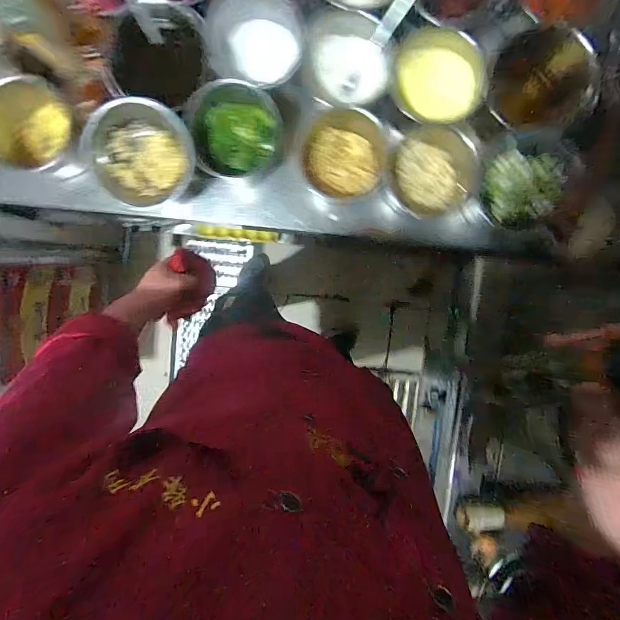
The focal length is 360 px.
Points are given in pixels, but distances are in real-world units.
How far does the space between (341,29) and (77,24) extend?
0.433 meters

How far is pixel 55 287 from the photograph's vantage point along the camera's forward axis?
111.0 cm

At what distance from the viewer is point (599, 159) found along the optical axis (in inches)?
22.39

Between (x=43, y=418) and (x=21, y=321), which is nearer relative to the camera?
(x=43, y=418)

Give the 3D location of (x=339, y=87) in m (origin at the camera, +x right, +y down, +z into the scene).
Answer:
(0.054, -0.406, 0.648)

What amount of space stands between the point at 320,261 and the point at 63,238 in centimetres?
85.6

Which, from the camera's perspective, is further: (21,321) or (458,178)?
(21,321)

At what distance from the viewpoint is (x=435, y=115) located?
0.631 m

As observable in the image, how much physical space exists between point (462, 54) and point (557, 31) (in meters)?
0.161

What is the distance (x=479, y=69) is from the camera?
1.926ft

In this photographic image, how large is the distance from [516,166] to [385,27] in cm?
31.5

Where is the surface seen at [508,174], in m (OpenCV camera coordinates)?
(0.339, -0.233, 0.609)

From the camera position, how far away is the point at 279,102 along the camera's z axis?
0.632m

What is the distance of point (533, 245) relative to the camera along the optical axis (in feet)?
2.042

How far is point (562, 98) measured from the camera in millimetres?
601

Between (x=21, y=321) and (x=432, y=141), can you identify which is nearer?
(x=432, y=141)

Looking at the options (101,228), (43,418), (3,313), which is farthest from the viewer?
(101,228)

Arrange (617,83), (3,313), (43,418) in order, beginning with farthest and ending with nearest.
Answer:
(3,313), (617,83), (43,418)

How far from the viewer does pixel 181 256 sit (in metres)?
0.598

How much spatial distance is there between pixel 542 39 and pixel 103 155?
2.538 feet

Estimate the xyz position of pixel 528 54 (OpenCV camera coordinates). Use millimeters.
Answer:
(386, -451, 628)

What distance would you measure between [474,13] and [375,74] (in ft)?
0.543

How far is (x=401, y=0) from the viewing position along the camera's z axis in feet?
1.824
